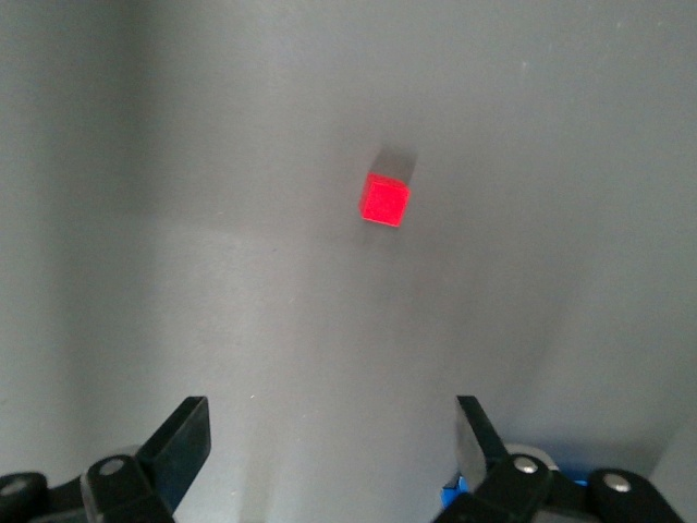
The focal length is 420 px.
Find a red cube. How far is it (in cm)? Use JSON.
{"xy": [386, 195], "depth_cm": 37.5}
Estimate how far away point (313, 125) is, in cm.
37.7
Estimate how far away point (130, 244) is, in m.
0.410
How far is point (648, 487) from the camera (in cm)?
9.4
